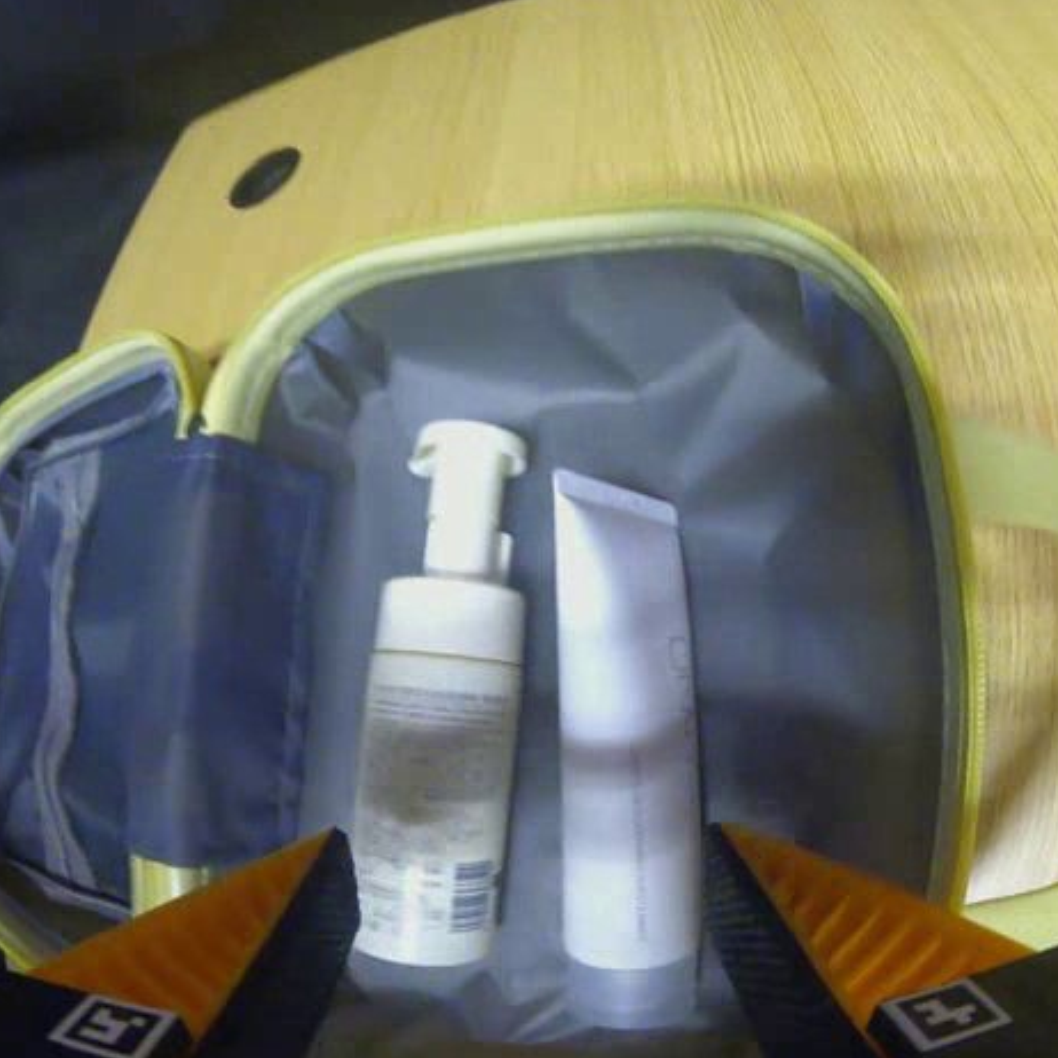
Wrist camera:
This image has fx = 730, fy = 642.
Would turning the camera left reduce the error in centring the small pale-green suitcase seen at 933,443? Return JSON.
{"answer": "no"}
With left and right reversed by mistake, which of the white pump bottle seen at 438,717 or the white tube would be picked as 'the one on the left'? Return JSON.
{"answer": "the white tube"}
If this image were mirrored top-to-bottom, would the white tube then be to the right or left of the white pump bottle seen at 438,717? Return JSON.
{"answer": "right"}
